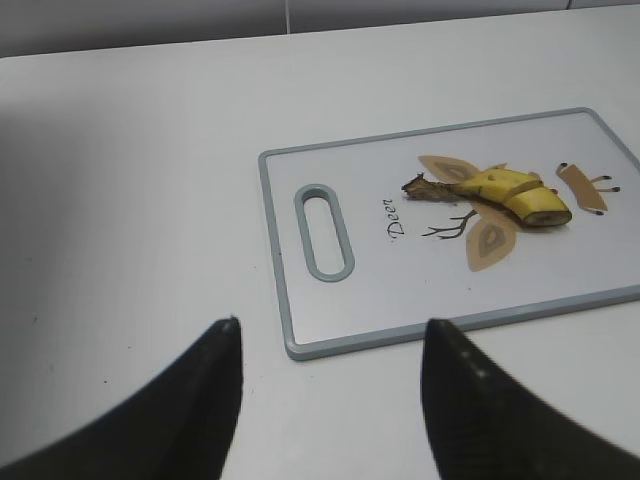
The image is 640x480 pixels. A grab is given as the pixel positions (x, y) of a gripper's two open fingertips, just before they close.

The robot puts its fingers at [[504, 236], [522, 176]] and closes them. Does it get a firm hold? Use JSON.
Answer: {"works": true}

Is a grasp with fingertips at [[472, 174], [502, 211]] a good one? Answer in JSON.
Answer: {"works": false, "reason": "finger_hits_object"}

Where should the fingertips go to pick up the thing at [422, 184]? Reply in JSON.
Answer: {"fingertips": [[471, 216], [488, 166]]}

